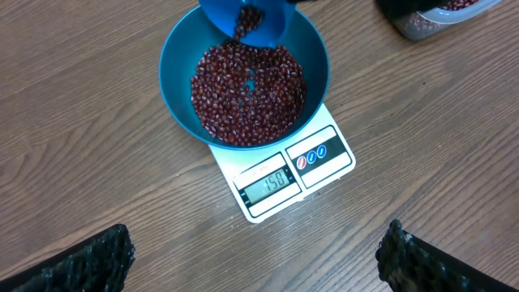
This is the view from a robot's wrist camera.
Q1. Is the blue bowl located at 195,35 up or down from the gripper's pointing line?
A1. Up.

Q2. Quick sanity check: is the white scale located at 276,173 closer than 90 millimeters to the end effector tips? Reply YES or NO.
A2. NO.

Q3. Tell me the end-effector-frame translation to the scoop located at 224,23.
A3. Left 36 millimeters; up 68 millimeters; forward 221 millimeters.

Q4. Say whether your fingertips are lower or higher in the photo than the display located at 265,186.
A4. Lower.

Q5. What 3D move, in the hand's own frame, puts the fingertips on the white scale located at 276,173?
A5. Right 20 millimeters; down 99 millimeters; forward 203 millimeters.

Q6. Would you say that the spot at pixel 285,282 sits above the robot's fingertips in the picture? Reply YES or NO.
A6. NO.

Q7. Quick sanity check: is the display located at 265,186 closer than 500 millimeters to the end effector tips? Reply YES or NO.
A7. YES.

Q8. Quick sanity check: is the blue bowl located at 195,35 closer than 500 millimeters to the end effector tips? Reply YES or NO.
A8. YES.

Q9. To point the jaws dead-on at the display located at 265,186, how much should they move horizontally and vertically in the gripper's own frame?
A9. Right 7 millimeters; down 111 millimeters.

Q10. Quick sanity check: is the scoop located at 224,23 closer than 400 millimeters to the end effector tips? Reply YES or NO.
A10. YES.

